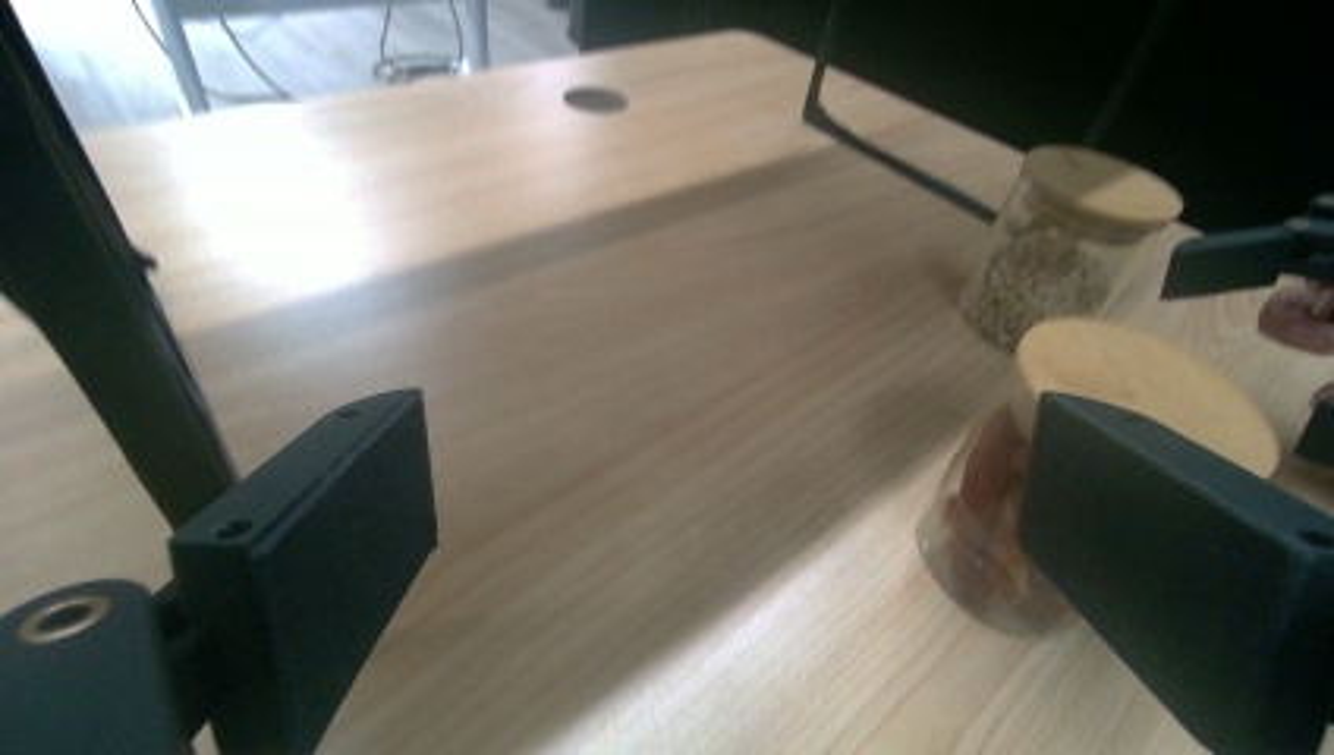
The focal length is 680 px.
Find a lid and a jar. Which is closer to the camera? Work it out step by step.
Lid: at (1087, 357), depth ≈ 19.7 cm
Jar: at (1090, 206), depth ≈ 28.5 cm
Depths: 19.7 < 28.5
Answer: lid
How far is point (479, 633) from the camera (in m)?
0.203
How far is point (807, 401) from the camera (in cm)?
29.4
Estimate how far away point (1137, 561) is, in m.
0.064
